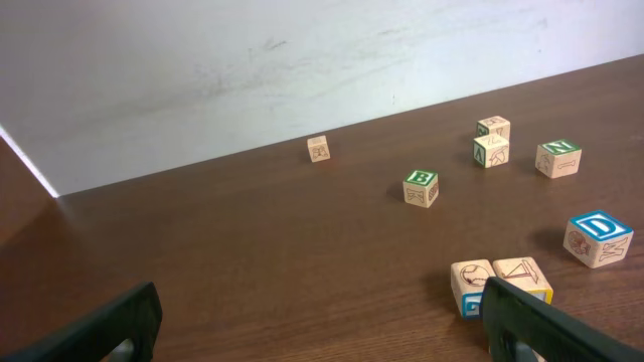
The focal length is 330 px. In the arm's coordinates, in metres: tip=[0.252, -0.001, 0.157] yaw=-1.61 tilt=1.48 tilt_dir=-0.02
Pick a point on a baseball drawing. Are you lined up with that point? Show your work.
Baseball drawing: pixel (475, 275)
Going straight down, the gripper lands: below the image
Offset right in the image ≈ 0.090 m
Offset up in the image ≈ 0.114 m
Image right, in the arm's axes = (cos(yaw), sin(yaw)) = (cos(-1.61), sin(-1.61)) = (-0.039, -0.999)
Image up, in the arm's axes = (-sin(yaw), cos(yaw)) = (0.999, -0.039)
Move = offset right · image right + offset up · image up = 0.090 · (-0.039, -0.999) + 0.114 · (0.999, -0.039) = (0.110, -0.094) m
New position = tip + move = (0.252, -0.001) + (0.110, -0.094) = (0.362, -0.095) m
Distance to move = √(0.110² + (-0.094)²) = 0.145 m
Lined up (within 0.02 m)? 0.145 ≥ 0.02, so no
